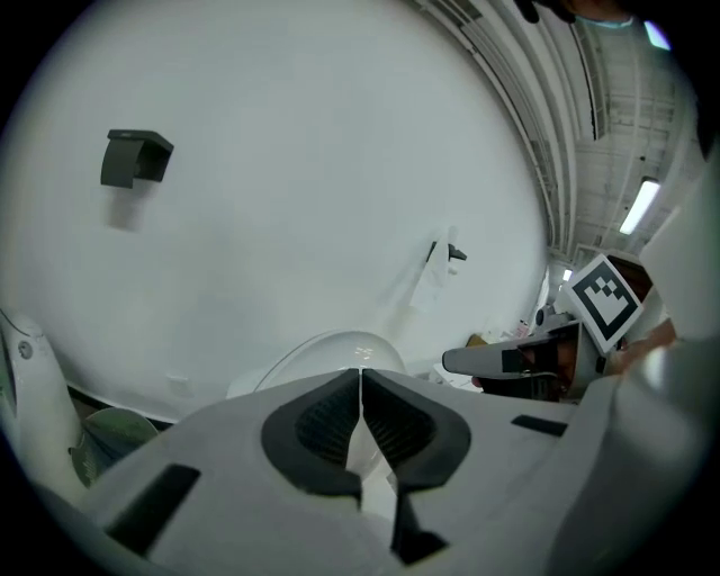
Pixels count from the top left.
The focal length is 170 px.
Prompt: If I'm looking through this camera, how far away is the spot at (347, 183) (cm)?
Response: roughly 47.9 cm

Prompt: The spot at (453, 185) and the spot at (347, 183): distance (cm)?
Response: roughly 55.9 cm

Prompt: How far away does the spot at (378, 353) sit from the point where this was shot (cm)?
Response: roughly 30.0 cm

Prompt: Judging from the image, how far is the spot at (207, 249) from the spot at (366, 162) (cm)?
Response: roughly 54.0 cm

Prompt: How far away does the spot at (268, 227) sit from the point where this was shot (cm)?
Response: roughly 42.1 cm

